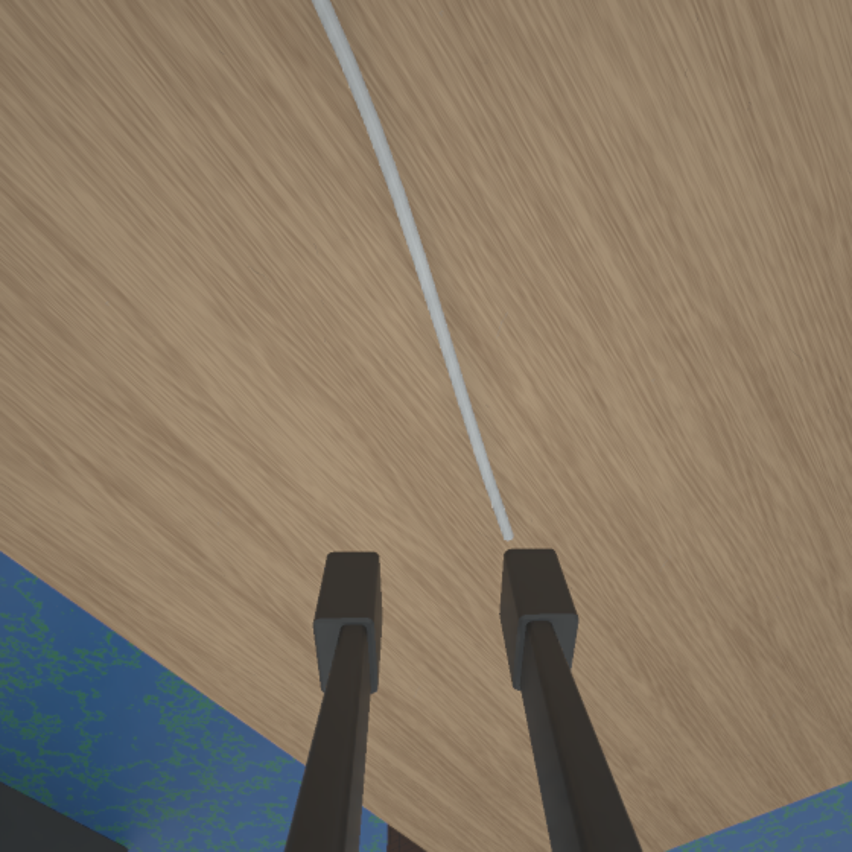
How much does the wrist need to advance for the fingertips to be even with pixel (495,370)? Measure in millimetres.
Answer:
202 millimeters
What is the depth gap between the gripper fingertips and pixel (142,489), along the approach direction only? Measure in millimetres.
Answer:
201 millimeters
State the lateral offset of pixel (495,370) with respect to the gripper tips. Measure in millimetres.
Answer:
39 millimeters right
How should I move, left or right, to get my gripper in line with pixel (843,577)?
Answer:
right
Along the approach axis only, how far from the fingertips to pixel (843,577)? Measure in millimetres.
Answer:
209 millimeters
